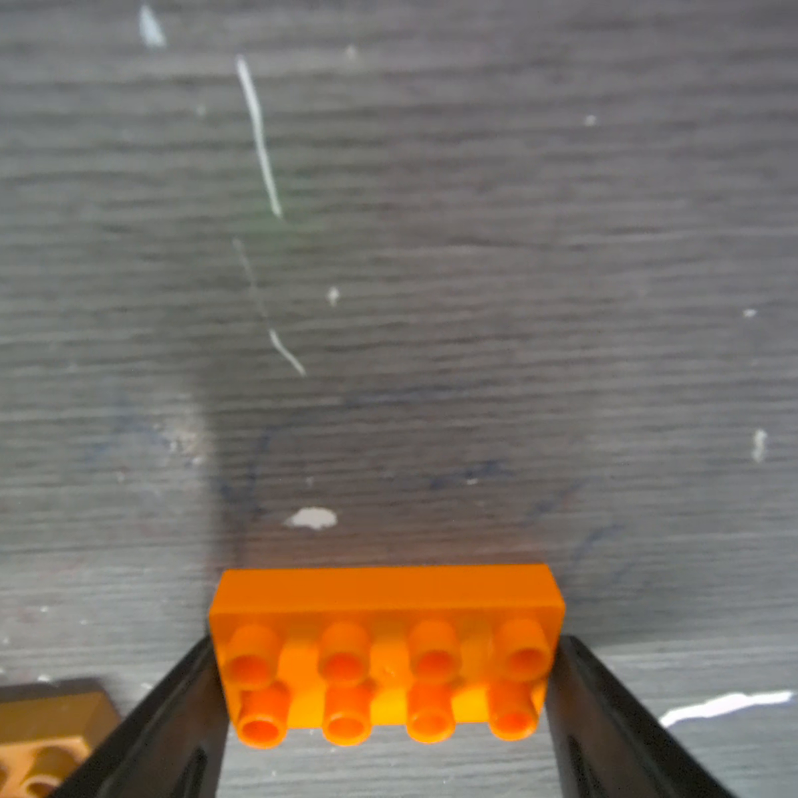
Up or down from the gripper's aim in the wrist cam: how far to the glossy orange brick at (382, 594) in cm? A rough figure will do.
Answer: up by 2 centimetres
